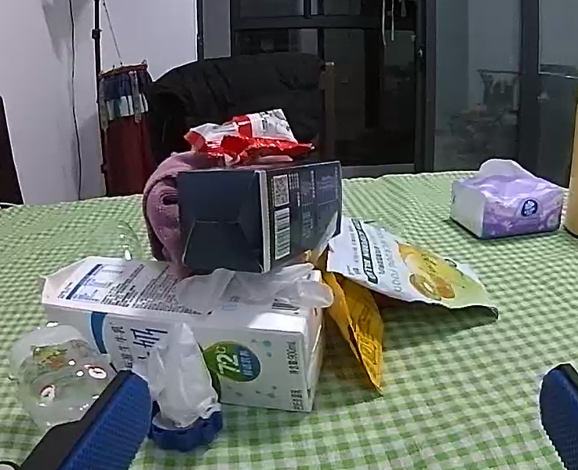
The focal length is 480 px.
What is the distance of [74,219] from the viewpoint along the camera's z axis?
0.750 meters

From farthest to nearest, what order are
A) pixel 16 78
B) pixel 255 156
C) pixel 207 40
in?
pixel 207 40
pixel 16 78
pixel 255 156

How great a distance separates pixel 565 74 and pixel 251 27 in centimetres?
230.0

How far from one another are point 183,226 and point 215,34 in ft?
11.567

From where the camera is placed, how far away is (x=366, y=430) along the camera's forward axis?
0.284 metres

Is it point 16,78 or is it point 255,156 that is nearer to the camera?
point 255,156

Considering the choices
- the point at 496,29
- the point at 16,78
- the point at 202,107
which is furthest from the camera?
the point at 496,29

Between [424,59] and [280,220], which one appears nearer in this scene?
[280,220]

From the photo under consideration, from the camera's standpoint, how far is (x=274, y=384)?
29.3cm

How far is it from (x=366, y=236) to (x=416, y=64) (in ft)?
6.827

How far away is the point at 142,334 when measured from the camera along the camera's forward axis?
11.96 inches

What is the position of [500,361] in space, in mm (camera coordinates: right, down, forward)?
(160, 98, 337)

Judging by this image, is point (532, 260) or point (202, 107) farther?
point (202, 107)

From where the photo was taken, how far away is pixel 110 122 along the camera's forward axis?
5.813ft

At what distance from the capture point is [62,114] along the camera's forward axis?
5.915 feet

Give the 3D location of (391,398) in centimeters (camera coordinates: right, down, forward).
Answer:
(6.8, 11.2, 31.3)

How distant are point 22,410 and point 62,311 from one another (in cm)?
8.4

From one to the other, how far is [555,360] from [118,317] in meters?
0.323

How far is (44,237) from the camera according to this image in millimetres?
673

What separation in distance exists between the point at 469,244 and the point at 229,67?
92.6 cm

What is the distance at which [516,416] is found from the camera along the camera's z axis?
272mm

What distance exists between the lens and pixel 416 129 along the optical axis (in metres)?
2.325

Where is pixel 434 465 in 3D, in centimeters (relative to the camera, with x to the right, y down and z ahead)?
(8.0, 13.2, 24.5)
